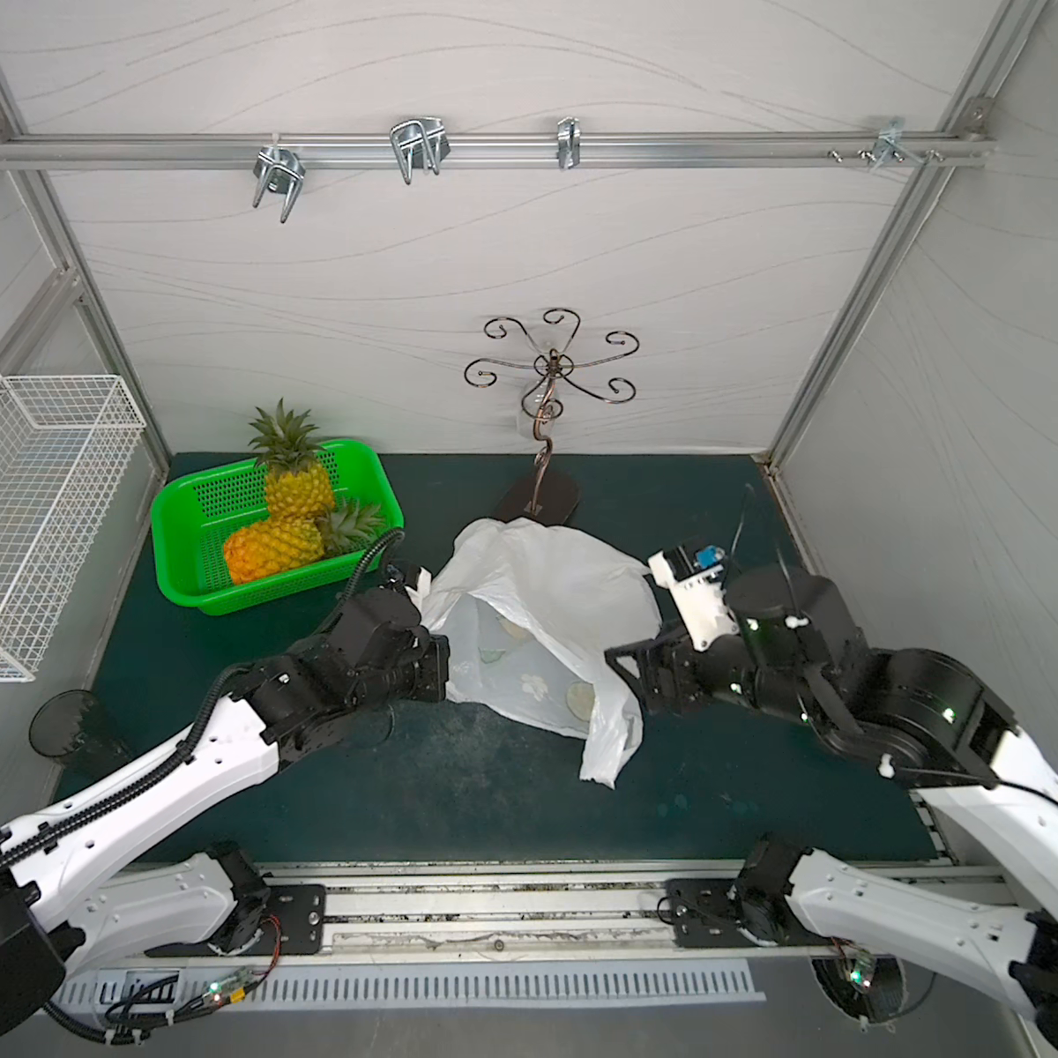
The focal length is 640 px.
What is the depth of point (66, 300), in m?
0.91
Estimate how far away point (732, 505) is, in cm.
118.2
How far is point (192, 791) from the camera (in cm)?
46.7
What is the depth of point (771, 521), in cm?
116.3
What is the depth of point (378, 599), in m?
0.58
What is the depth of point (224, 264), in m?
0.95
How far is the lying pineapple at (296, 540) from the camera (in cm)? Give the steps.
Edge pixels: (223, 558), (368, 523)
Actual size ≈ 22.3 cm
Size in the image = √((368 − 223)² + (558 − 523)²) = 149 px
Depth = focal length × actual size ÷ size in the image = 640 × 22.3 ÷ 149 = 95.8 cm
